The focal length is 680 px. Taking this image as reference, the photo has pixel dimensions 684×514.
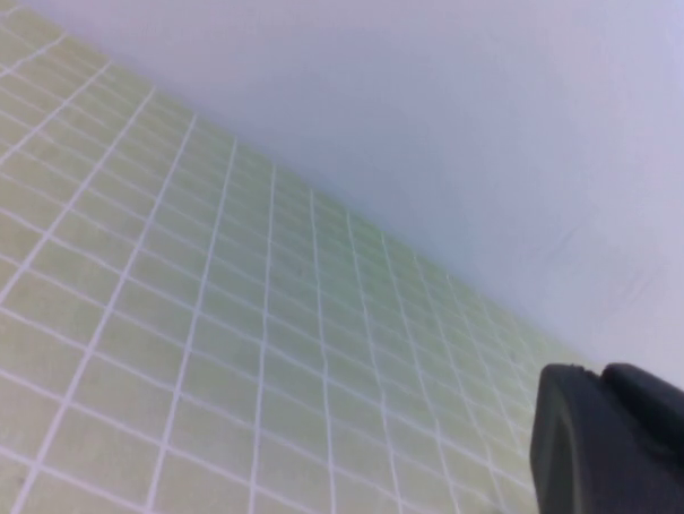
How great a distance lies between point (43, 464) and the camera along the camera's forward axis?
27.3 cm

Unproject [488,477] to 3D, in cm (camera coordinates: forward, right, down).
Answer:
(47.7, 10.2, 15.4)

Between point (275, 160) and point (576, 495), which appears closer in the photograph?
point (576, 495)

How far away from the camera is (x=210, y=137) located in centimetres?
70.2

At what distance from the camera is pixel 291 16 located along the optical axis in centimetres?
68.2

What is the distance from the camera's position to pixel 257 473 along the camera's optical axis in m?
0.34

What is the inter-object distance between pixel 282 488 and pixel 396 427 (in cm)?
13.0

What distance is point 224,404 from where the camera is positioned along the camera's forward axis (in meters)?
0.37

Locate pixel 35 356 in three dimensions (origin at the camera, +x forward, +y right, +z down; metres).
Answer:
(0.317, -0.142, 0.046)

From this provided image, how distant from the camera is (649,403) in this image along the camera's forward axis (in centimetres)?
9.6

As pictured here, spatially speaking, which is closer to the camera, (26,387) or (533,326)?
(26,387)

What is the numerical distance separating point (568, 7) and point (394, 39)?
0.573 feet

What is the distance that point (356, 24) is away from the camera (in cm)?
68.9

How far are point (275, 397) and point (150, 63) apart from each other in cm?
43.6

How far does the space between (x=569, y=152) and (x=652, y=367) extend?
0.33m

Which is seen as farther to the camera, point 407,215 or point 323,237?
point 407,215

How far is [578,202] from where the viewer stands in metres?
0.79

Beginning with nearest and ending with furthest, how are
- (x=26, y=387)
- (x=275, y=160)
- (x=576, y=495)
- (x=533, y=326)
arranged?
1. (x=576, y=495)
2. (x=26, y=387)
3. (x=275, y=160)
4. (x=533, y=326)

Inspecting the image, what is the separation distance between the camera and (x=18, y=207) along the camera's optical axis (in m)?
0.41

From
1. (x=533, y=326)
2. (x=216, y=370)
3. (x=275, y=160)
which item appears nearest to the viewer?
(x=216, y=370)

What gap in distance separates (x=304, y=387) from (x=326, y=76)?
0.39 meters

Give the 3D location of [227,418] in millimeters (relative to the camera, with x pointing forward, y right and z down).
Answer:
(361, -61, 86)

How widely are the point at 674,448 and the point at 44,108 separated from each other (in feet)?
1.78
